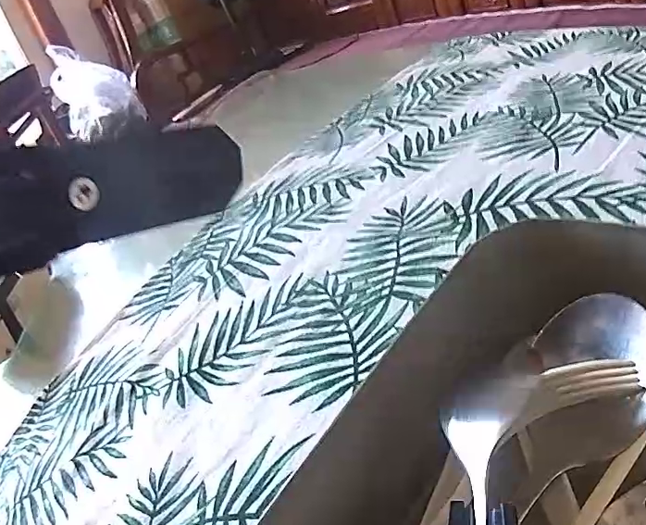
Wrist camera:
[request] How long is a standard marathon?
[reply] A standard marathon is about 42.2 kilometres long.
[request] camera to point (384, 53) distance pls
[reply] The z-distance from the camera to point (384, 53) is 746 millimetres.
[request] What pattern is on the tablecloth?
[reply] It has green palm-like leaves on a white background.
[request] Please report the distance between the lens and the pale chopstick at (635, 447).
[reply] Relative to the camera, the pale chopstick at (635, 447) sits at a depth of 128 millimetres.
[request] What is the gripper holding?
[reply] A metal fork
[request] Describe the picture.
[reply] A gripper holds a fork over a tray of utensils on a table with a leafy cloth, with a black object and a clear plastic bag at the left.
